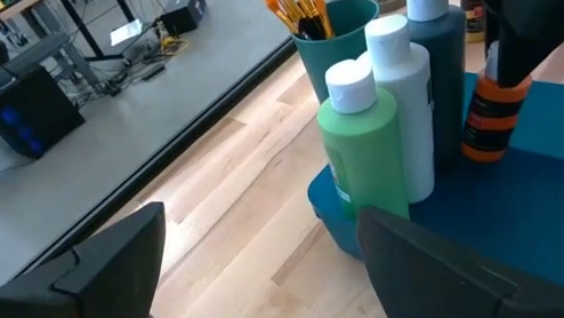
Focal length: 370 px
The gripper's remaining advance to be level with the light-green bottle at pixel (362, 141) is 11.4 centimetres.
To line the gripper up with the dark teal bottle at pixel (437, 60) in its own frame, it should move 14.4 centimetres to the right and 2.8 centimetres up.
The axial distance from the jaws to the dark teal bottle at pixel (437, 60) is 18.3 centimetres.
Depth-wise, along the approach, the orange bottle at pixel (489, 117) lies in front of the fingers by 17.5 centimetres.
